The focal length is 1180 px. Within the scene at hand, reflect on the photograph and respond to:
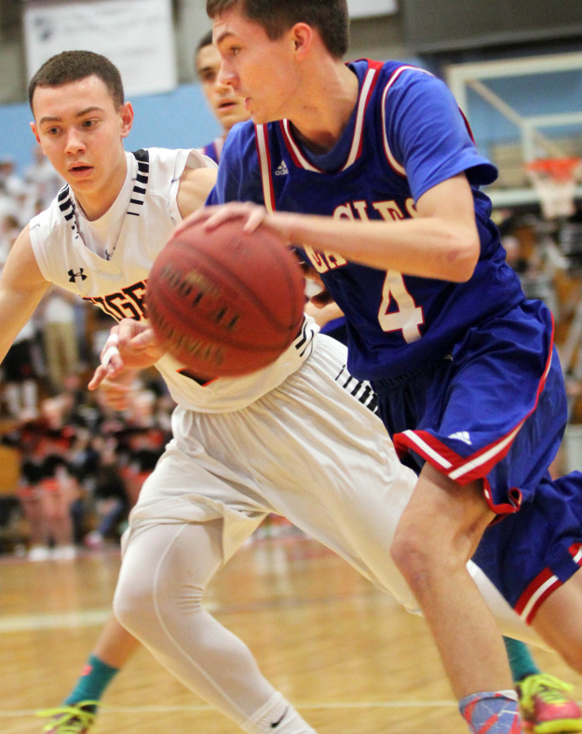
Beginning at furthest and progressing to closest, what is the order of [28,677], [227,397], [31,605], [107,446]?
[107,446]
[31,605]
[28,677]
[227,397]

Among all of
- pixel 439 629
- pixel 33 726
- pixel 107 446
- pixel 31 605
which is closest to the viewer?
pixel 439 629

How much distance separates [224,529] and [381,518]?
474 mm

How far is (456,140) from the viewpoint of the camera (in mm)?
2553

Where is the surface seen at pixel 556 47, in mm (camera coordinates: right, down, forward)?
(3563, -4283, 15909)

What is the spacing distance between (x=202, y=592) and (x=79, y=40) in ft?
49.6

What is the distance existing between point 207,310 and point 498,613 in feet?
3.75

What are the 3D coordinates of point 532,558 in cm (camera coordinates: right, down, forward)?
(56, 45, 279)

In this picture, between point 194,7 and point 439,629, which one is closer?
point 439,629

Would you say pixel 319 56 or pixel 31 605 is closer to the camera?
pixel 319 56

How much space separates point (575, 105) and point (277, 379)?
12.9 meters

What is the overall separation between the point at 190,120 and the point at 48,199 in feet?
7.57

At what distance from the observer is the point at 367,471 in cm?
339

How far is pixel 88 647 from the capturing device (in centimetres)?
639

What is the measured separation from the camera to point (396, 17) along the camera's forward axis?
1657 centimetres

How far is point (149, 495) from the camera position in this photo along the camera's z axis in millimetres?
3473

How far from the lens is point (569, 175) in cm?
1389

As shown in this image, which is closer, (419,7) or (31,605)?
(31,605)

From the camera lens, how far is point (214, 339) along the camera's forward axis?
2.52 m

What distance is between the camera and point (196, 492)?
3.45 m

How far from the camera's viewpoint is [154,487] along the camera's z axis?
11.5ft

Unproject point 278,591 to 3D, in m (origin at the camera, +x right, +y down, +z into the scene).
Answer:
(-0.09, 1.60, 8.49)

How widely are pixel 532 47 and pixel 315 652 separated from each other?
39.5 ft
